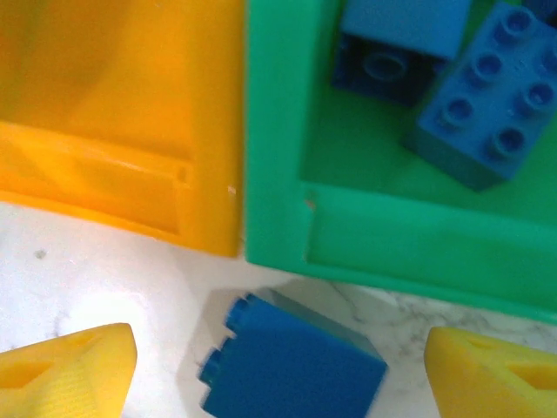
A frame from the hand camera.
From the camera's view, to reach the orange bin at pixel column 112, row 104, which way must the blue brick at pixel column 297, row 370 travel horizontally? left
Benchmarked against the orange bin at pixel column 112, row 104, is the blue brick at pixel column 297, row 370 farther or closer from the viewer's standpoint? closer
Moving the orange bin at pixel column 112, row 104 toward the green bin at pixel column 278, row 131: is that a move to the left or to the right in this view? right
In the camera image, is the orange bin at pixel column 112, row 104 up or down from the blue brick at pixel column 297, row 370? up
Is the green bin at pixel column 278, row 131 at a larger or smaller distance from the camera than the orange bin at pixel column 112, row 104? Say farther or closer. closer
